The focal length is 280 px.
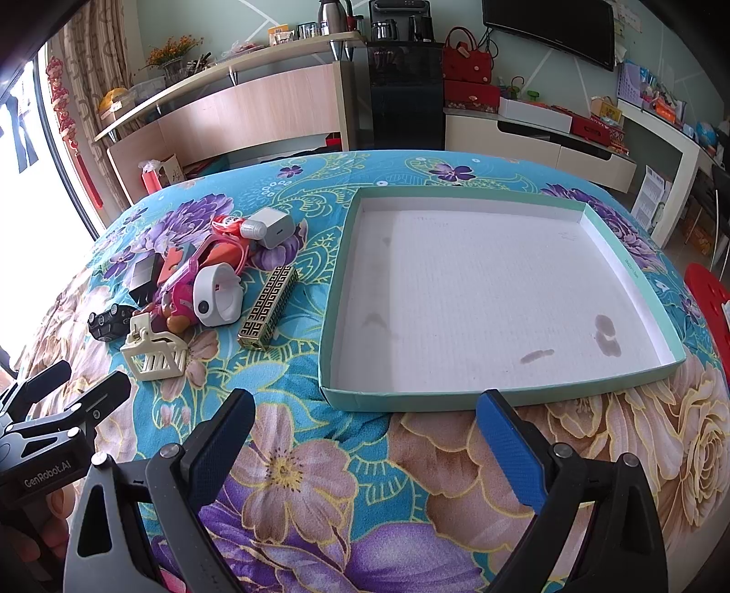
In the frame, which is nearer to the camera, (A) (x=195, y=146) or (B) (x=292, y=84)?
(B) (x=292, y=84)

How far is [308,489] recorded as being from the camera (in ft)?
0.432

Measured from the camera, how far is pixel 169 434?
0.151m

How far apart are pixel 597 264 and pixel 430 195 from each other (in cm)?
20.2

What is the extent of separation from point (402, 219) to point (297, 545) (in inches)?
11.65

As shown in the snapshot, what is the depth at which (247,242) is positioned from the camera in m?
0.255

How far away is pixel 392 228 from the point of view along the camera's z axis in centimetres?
27.5

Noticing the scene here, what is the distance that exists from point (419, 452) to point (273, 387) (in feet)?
0.334

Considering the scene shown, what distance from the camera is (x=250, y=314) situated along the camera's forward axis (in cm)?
20.1

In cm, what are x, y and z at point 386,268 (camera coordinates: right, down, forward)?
(1.9, -3.9, 23.6)

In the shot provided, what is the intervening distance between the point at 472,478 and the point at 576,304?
170 mm

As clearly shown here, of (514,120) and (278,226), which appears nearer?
(278,226)

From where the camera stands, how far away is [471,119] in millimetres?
993

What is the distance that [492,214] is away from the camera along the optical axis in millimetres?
279

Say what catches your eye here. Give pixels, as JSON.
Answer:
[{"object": "shallow box", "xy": [502, 392]}]

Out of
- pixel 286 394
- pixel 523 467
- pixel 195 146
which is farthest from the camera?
pixel 195 146

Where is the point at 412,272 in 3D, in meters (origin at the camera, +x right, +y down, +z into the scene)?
(0.041, -0.035, 0.230)

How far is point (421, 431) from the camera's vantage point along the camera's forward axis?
150mm
